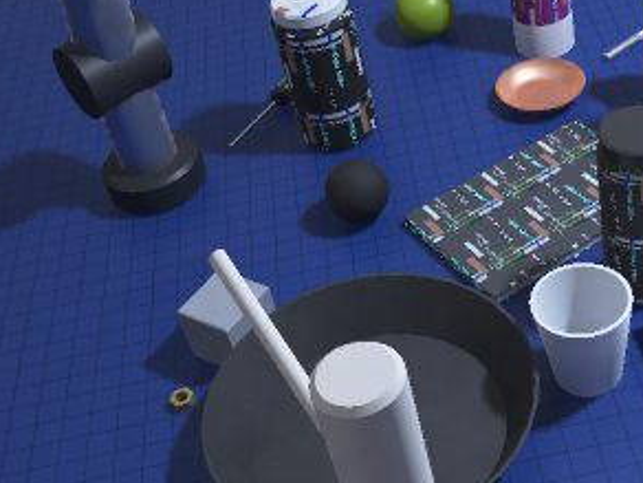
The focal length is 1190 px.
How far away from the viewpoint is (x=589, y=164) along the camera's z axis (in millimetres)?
1025

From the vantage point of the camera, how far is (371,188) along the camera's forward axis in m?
1.011

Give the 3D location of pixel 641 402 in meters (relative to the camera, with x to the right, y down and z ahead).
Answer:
(0.229, 0.115, 0.840)

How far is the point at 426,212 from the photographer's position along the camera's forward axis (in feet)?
3.358

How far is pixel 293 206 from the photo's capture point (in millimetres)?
1085

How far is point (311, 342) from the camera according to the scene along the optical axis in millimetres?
934

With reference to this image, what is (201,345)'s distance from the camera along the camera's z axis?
37.43 inches

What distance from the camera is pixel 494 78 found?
1.167m

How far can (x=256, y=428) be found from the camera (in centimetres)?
89.6

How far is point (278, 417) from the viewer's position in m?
0.900
